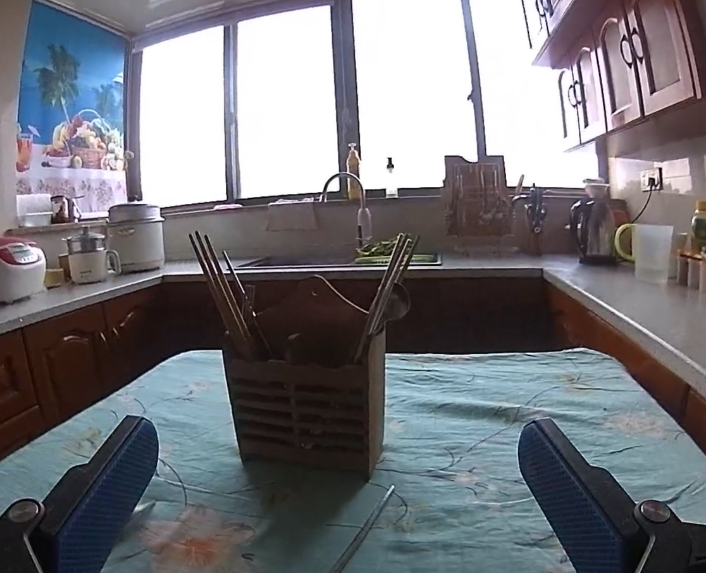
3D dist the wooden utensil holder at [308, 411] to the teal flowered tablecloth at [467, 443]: 167 millimetres
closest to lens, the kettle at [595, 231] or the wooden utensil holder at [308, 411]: the wooden utensil holder
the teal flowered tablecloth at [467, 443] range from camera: 407 millimetres
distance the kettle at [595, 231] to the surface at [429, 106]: 1129 millimetres
